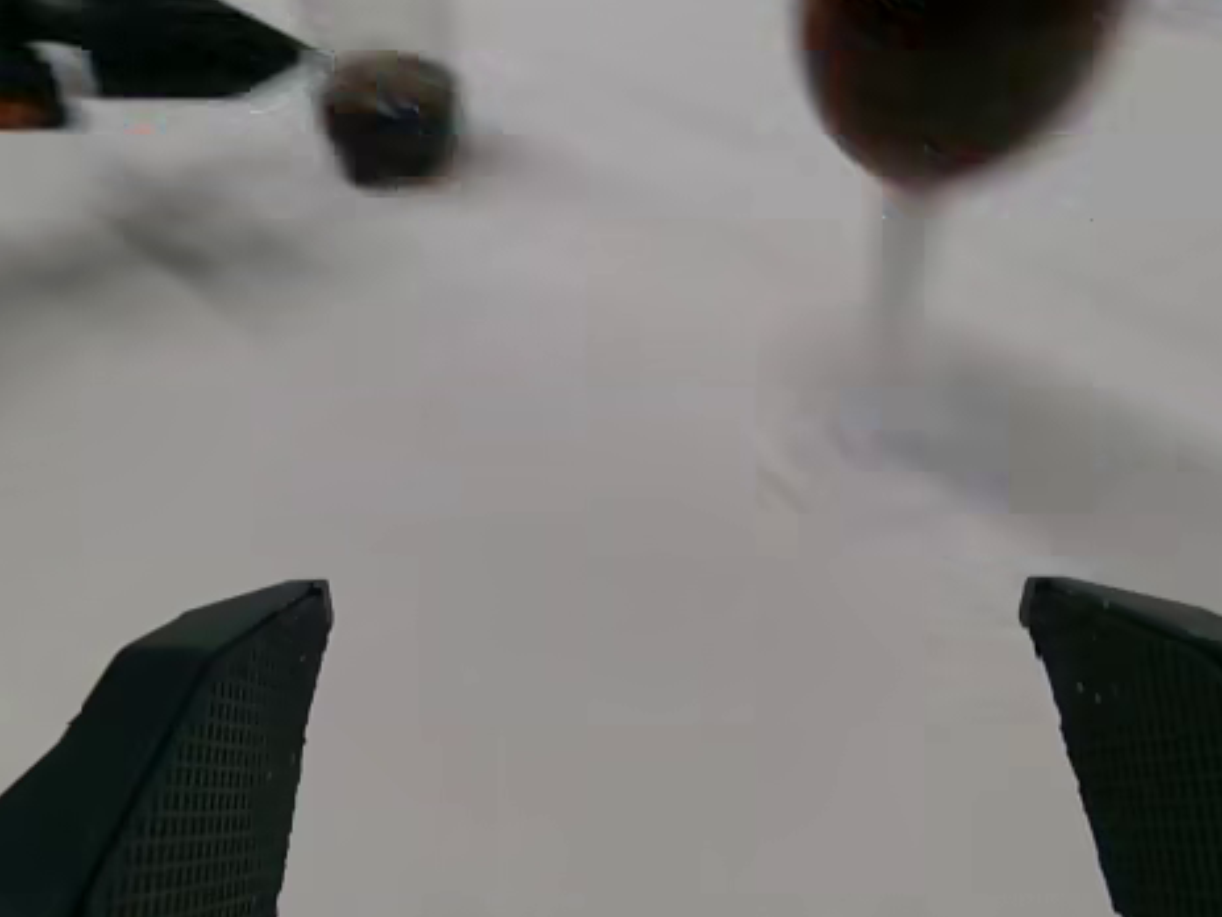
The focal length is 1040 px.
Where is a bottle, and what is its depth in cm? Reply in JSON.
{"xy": [385, 93], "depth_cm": 40.2}
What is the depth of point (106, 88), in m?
0.322
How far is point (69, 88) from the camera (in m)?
0.317
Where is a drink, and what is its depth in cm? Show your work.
Pixel: (952, 32)
Opposite edges: (805, 46), (1098, 52)
Apparent span = √((1098 - 805)² + (52 - 46)²) = 293 px
Physical span ≈ 5.6 cm
Depth = focal length · physical span / apparent span = 1040 · 5.6 / 293 = 19.9 cm
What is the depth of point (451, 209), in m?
0.399
